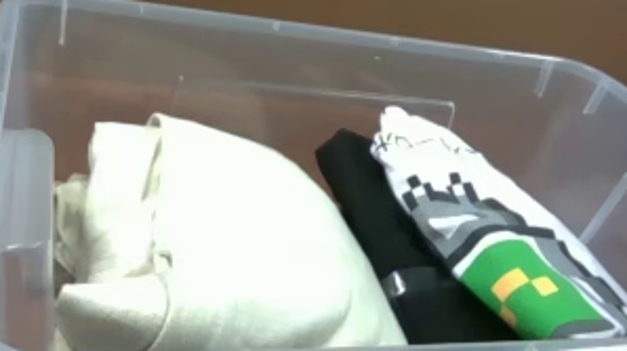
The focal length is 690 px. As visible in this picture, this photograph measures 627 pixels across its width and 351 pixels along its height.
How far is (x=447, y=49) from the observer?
0.444 m

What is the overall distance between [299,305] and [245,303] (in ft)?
0.081

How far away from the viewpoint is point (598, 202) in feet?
1.526

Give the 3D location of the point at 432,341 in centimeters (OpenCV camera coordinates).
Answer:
(5.2, 7.4, 31.3)

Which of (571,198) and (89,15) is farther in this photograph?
(571,198)

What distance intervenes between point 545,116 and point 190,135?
26.2 centimetres

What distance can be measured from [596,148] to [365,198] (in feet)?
0.625

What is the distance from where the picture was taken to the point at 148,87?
38.9 centimetres

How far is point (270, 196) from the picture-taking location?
1.114 ft

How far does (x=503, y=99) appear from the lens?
18.67 inches

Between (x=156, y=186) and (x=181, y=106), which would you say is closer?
(x=156, y=186)

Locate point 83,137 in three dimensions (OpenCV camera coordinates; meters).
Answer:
(-0.136, -0.022, 0.392)

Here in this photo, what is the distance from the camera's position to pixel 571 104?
1.575 ft

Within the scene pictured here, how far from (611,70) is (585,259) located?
45.7cm

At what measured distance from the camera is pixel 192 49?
1.262ft

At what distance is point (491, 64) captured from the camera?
1.492 feet

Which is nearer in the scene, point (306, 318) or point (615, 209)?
point (306, 318)

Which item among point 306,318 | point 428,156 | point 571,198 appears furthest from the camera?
point 571,198

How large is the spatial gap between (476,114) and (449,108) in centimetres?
2.3

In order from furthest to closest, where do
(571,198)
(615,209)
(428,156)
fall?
(571,198) → (615,209) → (428,156)

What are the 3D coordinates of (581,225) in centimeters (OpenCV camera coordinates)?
(17.9, 3.4, 47.6)

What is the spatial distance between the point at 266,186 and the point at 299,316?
102 millimetres

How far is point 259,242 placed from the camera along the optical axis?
0.301 m
